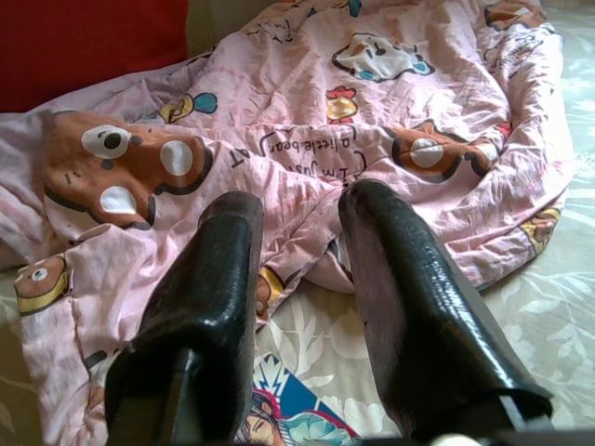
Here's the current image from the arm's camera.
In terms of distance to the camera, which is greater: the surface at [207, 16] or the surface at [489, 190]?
The surface at [207, 16]
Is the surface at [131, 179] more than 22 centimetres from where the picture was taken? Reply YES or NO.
YES
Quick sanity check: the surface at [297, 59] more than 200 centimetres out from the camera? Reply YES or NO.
NO
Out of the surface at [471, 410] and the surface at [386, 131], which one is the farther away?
The surface at [386, 131]
